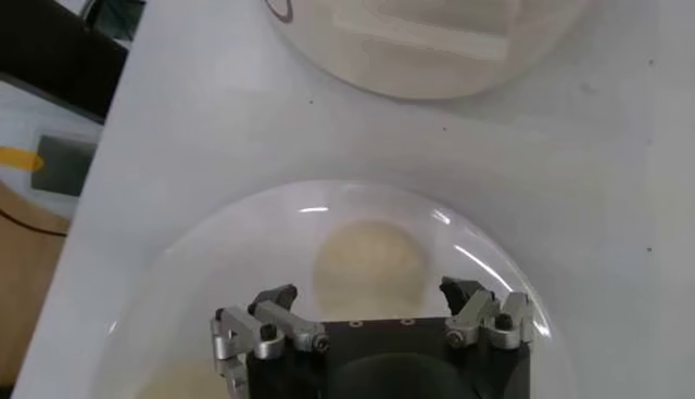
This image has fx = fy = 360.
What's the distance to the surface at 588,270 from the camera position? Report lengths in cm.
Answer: 28.4 centimeters
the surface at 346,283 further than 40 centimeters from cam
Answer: Nope
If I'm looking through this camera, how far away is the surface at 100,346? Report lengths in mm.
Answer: 245 millimeters
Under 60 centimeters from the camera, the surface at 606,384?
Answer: Yep
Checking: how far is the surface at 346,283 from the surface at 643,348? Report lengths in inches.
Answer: 9.3 inches
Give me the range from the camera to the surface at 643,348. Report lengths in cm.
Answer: 27.4 centimeters
